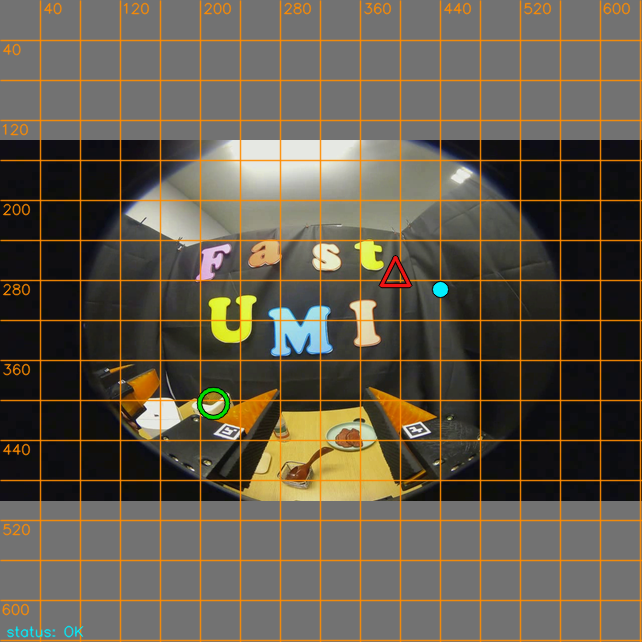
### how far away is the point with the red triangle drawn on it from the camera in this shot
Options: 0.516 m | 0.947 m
0.947 m

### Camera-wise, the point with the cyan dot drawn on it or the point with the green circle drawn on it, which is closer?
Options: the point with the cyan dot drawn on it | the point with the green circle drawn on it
the point with the green circle drawn on it

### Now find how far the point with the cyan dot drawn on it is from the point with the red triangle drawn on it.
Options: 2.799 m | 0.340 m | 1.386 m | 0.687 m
0.340 m

